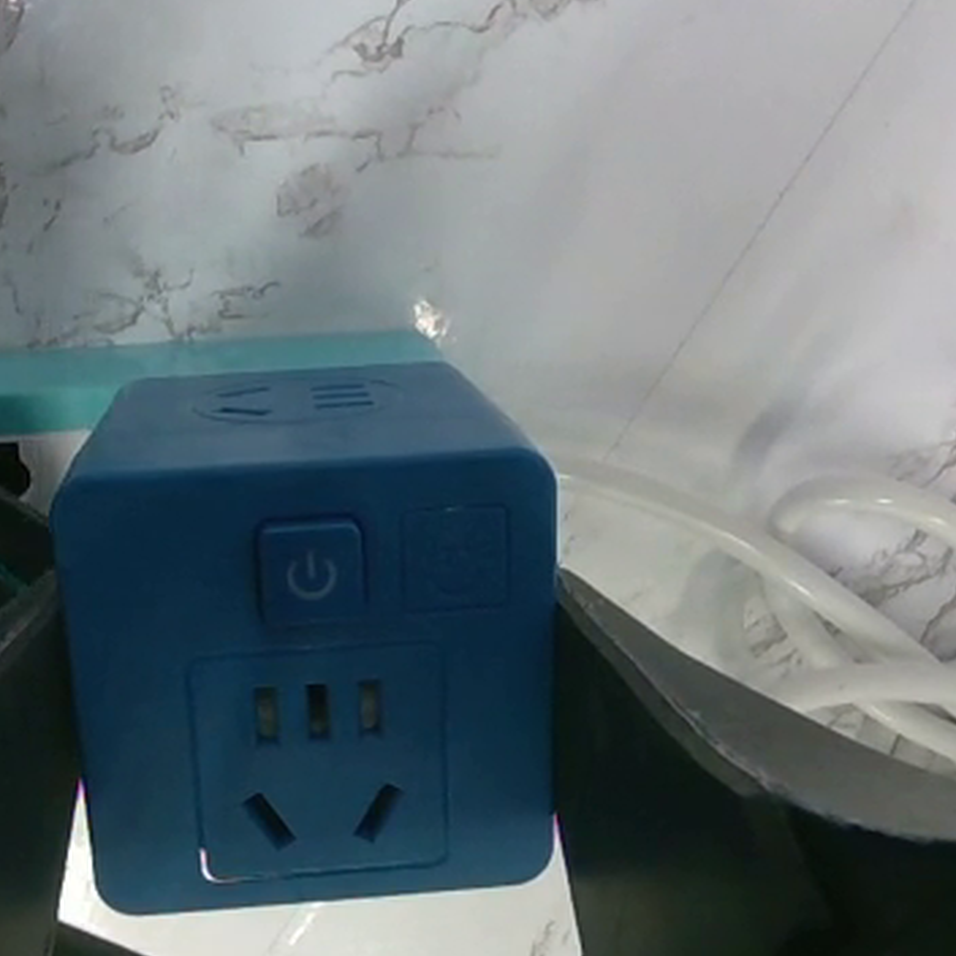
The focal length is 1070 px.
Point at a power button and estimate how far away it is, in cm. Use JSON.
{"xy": [310, 560], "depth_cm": 12.3}
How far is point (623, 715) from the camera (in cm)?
10.3
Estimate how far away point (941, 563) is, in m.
0.232
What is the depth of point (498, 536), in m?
0.125
